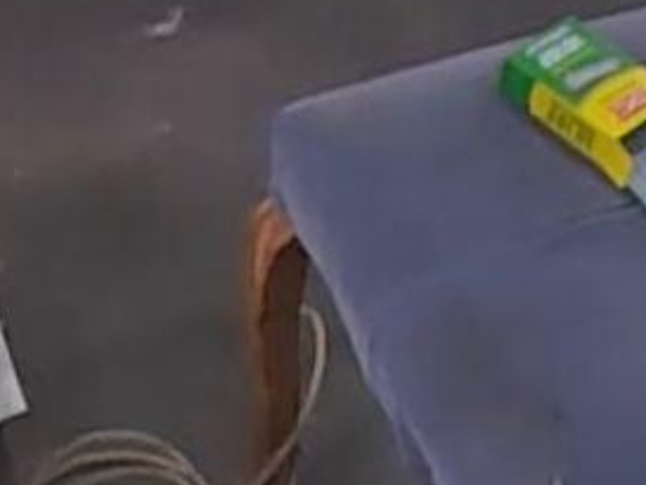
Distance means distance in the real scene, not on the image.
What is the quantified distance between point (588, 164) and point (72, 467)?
858mm

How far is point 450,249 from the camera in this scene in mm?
1069

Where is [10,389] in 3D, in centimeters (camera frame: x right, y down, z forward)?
(-34.7, 16.3, 160.3)

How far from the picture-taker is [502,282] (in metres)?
1.036

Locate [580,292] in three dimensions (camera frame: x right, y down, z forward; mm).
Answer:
(174, 34, 1020)

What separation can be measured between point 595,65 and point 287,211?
268 millimetres

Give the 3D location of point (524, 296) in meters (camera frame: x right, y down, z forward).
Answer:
(0.137, 0.038, 1.026)

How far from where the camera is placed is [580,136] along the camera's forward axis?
43.15 inches

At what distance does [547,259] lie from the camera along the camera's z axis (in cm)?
103.5

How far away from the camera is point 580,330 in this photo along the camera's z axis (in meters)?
1.008

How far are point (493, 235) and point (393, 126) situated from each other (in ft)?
0.414

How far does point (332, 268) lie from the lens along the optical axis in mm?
1158

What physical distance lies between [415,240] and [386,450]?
78.1cm

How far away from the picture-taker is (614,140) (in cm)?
109.0

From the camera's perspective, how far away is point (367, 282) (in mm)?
1123

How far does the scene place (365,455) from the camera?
1.847 m

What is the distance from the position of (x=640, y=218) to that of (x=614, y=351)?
4.61 inches

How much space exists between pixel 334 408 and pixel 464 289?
738mm
